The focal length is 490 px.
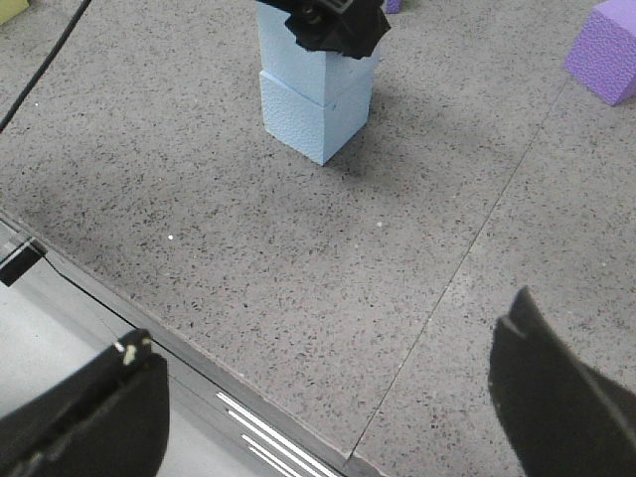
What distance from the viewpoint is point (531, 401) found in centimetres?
9.6

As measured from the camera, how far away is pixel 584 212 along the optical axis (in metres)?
0.36

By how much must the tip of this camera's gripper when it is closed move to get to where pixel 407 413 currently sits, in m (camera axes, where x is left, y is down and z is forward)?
(-0.050, 0.074, 0.163)

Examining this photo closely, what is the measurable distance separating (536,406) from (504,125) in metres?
0.35

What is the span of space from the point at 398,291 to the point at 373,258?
2.9 centimetres

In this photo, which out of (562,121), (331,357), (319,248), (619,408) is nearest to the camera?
(619,408)

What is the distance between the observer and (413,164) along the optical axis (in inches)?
15.03

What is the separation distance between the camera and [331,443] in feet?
0.89

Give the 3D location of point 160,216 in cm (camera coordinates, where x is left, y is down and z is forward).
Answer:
(11.0, -0.8, 35.1)

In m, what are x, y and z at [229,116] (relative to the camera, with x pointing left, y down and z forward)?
(0.071, -0.091, 0.406)

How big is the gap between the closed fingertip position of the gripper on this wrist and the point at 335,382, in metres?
0.18

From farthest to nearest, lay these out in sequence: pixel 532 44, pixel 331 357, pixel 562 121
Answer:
pixel 532 44 > pixel 562 121 > pixel 331 357

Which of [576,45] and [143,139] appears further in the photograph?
[576,45]

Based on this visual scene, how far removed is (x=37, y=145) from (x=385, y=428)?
33.0 cm

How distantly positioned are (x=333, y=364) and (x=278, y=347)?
0.04 meters

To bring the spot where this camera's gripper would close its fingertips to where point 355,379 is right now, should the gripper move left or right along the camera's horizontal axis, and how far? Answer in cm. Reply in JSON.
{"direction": "right", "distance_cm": 2.1}

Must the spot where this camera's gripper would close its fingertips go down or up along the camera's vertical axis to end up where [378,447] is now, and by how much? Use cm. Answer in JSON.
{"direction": "down", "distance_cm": 8.9}

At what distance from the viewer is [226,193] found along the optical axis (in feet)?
1.19

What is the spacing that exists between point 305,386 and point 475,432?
0.322ft

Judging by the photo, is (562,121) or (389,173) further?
(562,121)

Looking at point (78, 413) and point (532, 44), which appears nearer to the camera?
point (78, 413)

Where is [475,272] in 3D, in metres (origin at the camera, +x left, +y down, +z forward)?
(-0.108, 0.031, 0.330)

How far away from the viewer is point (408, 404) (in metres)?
0.28

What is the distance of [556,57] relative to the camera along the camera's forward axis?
455 mm

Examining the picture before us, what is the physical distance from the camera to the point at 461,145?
39.3 centimetres

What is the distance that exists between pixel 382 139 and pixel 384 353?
0.18 m

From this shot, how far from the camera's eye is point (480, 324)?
310mm
